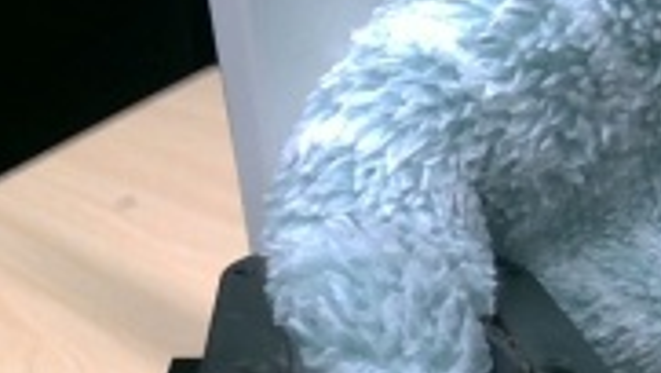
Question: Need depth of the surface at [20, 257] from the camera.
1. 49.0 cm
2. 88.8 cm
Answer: 1.

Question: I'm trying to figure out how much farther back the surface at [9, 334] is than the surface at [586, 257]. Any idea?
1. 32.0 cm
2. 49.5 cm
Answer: 1.

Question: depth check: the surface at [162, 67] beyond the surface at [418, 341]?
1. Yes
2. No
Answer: 1.

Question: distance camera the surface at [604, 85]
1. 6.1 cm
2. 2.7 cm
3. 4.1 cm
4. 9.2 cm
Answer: 4.

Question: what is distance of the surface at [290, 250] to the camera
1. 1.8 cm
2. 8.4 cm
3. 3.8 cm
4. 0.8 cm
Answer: 2.

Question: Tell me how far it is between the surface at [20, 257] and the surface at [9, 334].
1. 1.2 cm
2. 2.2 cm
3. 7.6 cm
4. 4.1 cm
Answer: 3.

